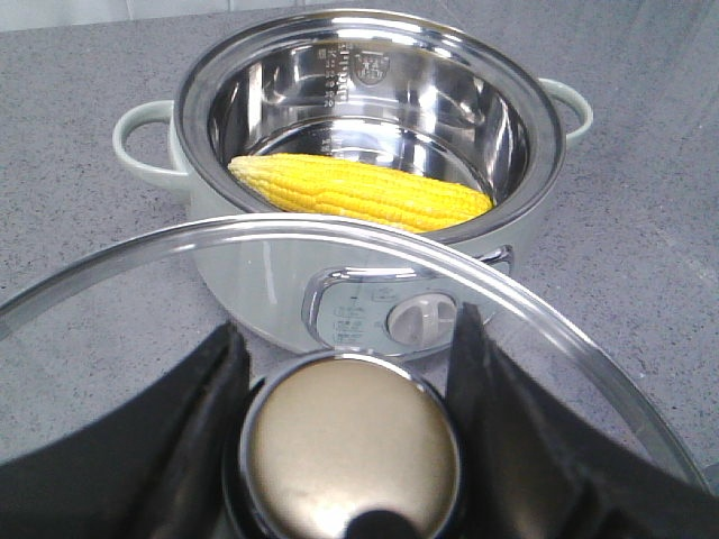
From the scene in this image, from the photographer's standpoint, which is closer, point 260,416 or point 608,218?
point 260,416

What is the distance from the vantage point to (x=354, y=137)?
448mm

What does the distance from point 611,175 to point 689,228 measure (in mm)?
81

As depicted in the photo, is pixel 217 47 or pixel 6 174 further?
pixel 6 174

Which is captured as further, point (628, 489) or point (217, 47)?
point (217, 47)

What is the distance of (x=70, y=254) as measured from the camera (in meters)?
0.42

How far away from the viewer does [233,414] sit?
0.335 feet

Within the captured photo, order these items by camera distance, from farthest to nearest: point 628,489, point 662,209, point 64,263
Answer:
point 662,209
point 64,263
point 628,489

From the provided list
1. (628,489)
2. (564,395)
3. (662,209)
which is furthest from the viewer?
(662,209)

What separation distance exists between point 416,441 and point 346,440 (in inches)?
0.48

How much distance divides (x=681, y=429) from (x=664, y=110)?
385 mm

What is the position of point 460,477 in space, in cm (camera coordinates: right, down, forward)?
(1.7, 3.9, 9.4)

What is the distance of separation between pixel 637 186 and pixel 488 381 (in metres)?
0.48

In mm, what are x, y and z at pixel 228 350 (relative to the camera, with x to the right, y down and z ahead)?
(-25, 20, 106)

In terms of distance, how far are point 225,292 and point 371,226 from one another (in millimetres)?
158

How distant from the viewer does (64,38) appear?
2.014 feet

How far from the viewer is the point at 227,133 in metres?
0.36

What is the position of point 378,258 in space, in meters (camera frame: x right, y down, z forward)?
(0.007, 0.005, 0.207)

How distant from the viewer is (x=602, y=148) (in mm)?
551

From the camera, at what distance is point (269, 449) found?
0.302ft

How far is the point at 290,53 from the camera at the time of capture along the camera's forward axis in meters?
0.40

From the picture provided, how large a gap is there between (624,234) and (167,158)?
0.40 m

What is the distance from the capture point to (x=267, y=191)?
0.37m
